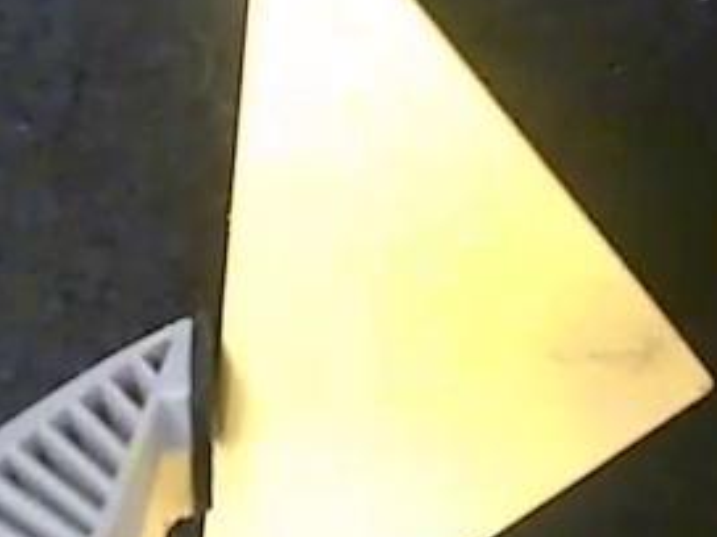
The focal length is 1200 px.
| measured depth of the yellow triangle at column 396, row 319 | 0.115 m |
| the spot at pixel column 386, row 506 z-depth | 0.123 m |
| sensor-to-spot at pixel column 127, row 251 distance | 0.119 m |
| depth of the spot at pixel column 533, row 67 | 0.116 m |
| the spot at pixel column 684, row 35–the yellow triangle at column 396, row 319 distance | 0.039 m |
